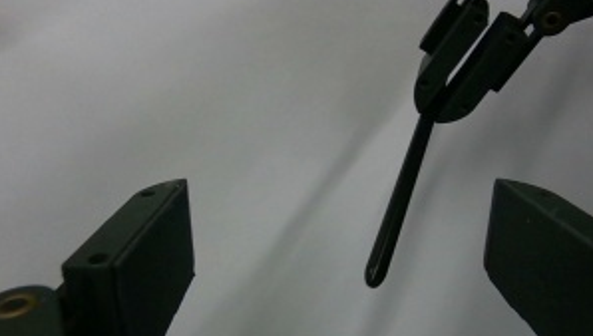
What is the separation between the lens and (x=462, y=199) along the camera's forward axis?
19.4cm

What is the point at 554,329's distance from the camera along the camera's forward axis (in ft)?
0.252

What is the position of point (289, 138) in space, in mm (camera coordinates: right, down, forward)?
(-3, -14, 199)

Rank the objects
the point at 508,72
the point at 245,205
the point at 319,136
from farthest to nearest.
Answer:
the point at 319,136, the point at 245,205, the point at 508,72

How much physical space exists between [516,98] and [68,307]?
9.59 inches

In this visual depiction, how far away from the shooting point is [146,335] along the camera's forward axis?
76 mm

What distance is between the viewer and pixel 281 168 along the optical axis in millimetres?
189

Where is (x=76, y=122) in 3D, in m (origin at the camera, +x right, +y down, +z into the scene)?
(-0.094, -0.020, 0.186)

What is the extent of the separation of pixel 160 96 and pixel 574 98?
231mm

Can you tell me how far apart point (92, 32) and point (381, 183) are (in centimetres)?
16.1

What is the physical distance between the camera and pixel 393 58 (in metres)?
0.244

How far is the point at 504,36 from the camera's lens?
14.0 centimetres

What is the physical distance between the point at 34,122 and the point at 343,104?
0.138 m

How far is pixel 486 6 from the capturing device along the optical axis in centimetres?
13.9

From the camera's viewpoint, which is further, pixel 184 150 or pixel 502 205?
pixel 184 150

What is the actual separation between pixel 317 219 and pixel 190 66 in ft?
0.333

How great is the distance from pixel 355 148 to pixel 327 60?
0.194 ft

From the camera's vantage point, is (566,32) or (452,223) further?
(566,32)

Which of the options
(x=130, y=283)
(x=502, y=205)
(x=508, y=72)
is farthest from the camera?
(x=508, y=72)

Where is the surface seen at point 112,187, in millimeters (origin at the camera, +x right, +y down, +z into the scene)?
(-72, 8, 171)

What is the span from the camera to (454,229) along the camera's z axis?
7.26 inches

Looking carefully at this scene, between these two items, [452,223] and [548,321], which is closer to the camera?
[548,321]

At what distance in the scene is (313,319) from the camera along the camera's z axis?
15.3cm
